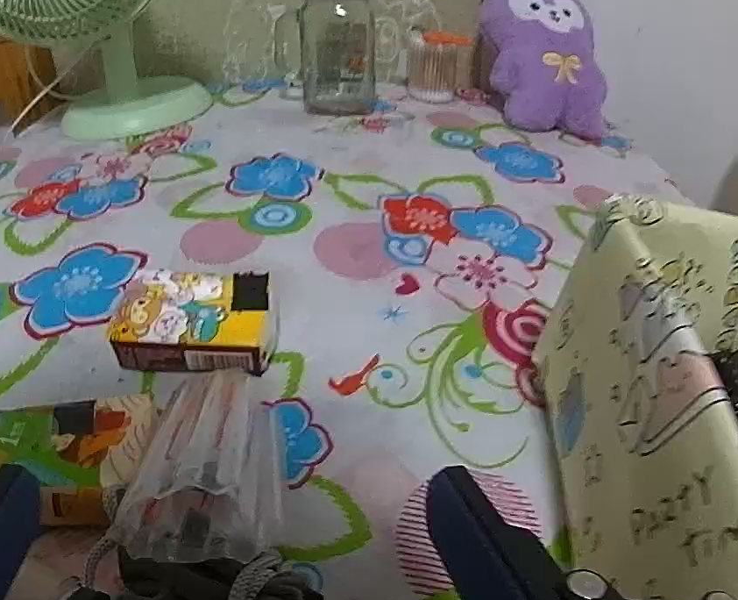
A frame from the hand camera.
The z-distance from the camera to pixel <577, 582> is 73 mm.
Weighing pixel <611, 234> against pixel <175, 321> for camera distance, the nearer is pixel <611, 234>.
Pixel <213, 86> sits 621 mm from the camera.
